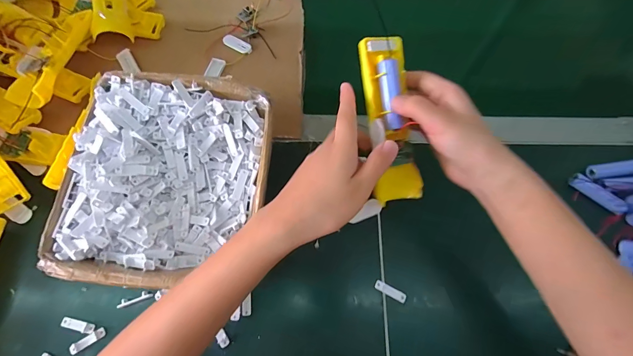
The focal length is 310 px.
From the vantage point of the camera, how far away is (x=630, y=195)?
0.387 metres

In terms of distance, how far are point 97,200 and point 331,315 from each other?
0.282 meters

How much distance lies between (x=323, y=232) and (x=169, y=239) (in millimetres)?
192

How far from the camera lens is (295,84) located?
0.460 m

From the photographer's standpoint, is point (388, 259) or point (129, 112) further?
point (388, 259)

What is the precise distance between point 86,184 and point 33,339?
19.0 centimetres

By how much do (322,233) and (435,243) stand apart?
286 millimetres

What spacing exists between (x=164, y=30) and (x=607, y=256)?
589 millimetres

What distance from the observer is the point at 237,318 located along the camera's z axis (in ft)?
1.155

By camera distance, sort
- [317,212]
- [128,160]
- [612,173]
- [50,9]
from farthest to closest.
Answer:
[50,9] → [612,173] → [128,160] → [317,212]

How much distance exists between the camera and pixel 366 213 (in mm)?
395

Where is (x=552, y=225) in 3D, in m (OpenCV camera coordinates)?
(0.179, 0.036, 0.237)

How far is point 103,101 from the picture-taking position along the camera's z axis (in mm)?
355

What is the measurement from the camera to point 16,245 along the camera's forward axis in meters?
0.385

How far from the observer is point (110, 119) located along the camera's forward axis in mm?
345

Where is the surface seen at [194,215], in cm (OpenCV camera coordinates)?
(-13.9, 4.3, 35.7)

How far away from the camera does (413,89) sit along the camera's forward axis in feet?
1.030

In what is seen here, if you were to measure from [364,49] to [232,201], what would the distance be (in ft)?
0.714

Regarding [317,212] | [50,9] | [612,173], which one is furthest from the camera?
[50,9]

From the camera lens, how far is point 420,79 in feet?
1.000

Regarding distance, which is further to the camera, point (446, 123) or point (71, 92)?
point (71, 92)

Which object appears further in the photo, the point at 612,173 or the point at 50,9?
the point at 50,9

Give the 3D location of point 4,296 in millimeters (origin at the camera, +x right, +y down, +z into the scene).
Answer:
(-363, 138, 364)
